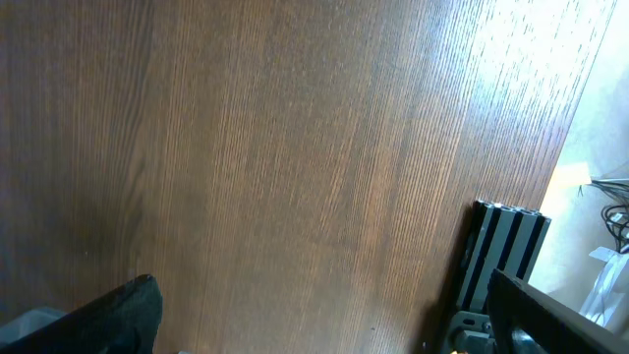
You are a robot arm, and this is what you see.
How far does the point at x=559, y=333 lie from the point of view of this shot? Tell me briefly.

Roughly 0.065 metres.

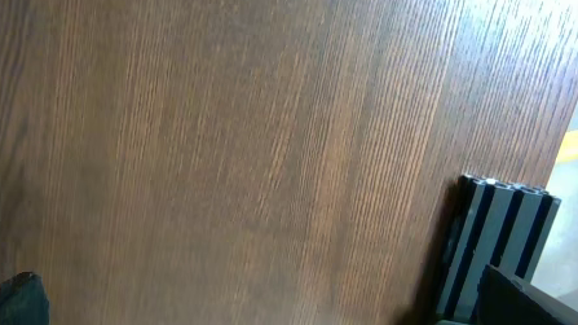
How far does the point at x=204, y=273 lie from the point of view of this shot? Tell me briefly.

Roughly 0.331 metres.

